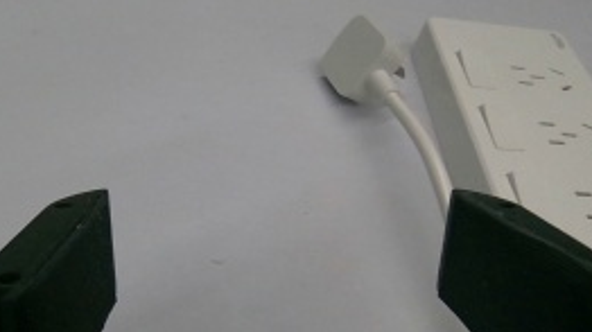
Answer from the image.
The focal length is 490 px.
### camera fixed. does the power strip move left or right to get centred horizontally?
Left

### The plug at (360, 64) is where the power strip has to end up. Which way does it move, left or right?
Left

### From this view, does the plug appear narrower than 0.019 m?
Nope

